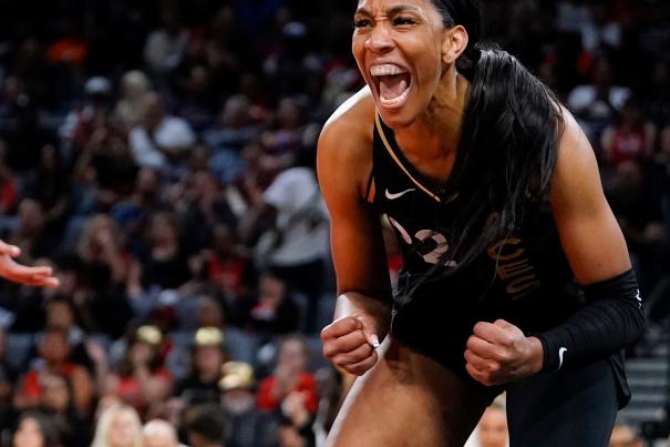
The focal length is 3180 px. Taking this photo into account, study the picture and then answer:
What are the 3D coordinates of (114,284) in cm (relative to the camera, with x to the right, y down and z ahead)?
(-166, 46, 2390)

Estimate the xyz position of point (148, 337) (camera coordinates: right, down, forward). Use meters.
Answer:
(-1.26, 0.77, 21.55)

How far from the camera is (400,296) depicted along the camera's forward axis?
7753 millimetres

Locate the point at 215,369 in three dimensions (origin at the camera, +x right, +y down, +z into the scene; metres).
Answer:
(-0.78, 0.95, 20.73)

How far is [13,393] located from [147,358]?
1067mm

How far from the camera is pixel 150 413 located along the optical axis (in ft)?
65.3

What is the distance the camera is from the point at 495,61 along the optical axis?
7.54m

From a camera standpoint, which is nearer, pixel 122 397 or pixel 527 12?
pixel 122 397

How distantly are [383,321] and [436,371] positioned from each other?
0.27m

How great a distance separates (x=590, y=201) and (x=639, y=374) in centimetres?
1500

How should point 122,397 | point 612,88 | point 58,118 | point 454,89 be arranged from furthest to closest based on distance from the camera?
point 58,118 > point 612,88 > point 122,397 > point 454,89

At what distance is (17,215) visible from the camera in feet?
88.0

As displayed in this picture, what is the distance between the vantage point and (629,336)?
7.43 meters

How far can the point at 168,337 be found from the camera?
73.6 feet

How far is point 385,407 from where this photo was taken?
300 inches

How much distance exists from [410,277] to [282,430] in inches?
424

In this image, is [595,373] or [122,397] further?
[122,397]

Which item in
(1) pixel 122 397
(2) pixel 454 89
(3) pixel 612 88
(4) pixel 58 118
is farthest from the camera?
(4) pixel 58 118

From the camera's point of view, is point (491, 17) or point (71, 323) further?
point (491, 17)

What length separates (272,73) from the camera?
2895cm

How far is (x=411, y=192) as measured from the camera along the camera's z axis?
7546 mm

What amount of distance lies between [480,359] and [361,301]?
1.28 metres

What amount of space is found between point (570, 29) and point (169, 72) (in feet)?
15.9
